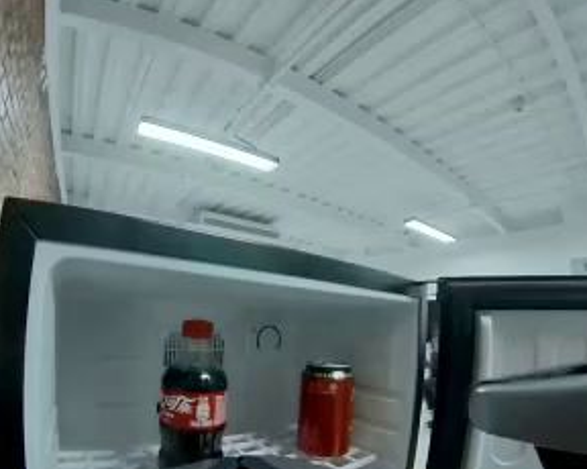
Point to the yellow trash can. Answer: Yellow trash can not visible
